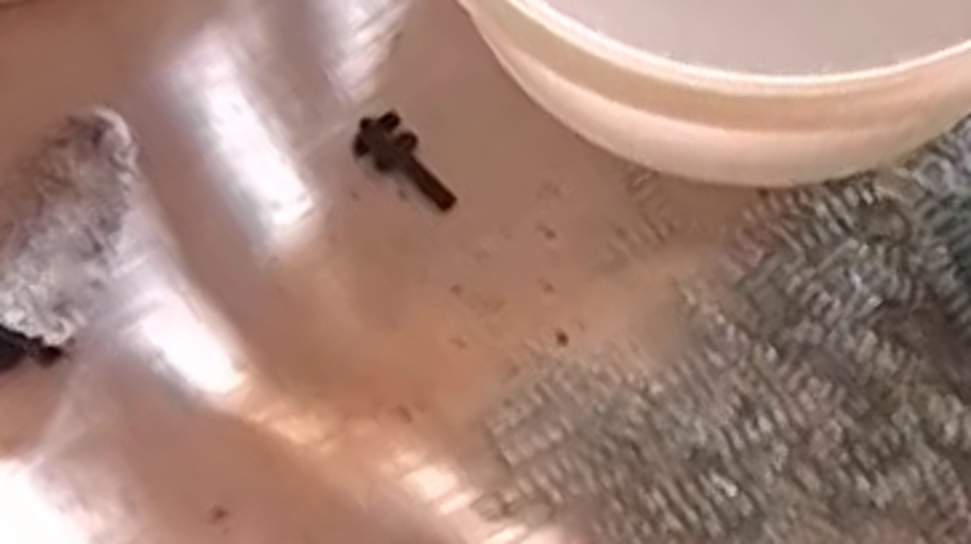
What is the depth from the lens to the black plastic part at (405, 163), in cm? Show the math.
Edge pixels: (354, 133), (457, 199)
Physical span across the view ≈ 2.8 cm
Span in the image = sqrt((457 - 354)^2 + (199 - 133)^2) = 122 px
Focal length ≈ 1490 px
Distance = focal length * physical span / span in the image = 1490 * 2.8 / 122 = 34.2 cm
